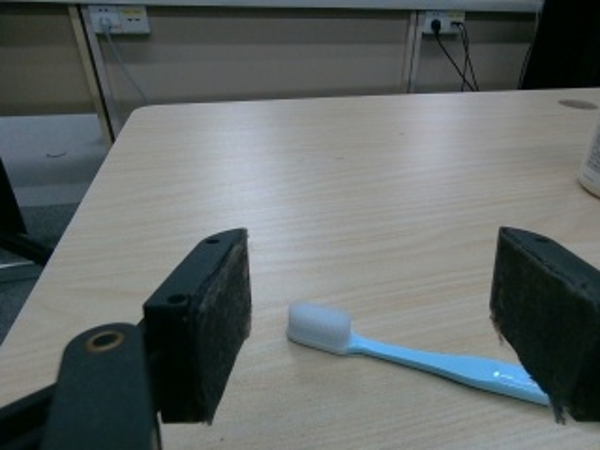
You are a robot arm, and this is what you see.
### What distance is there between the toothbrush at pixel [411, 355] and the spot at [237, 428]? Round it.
approx. 7 cm

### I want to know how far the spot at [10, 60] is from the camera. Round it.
approx. 141 cm

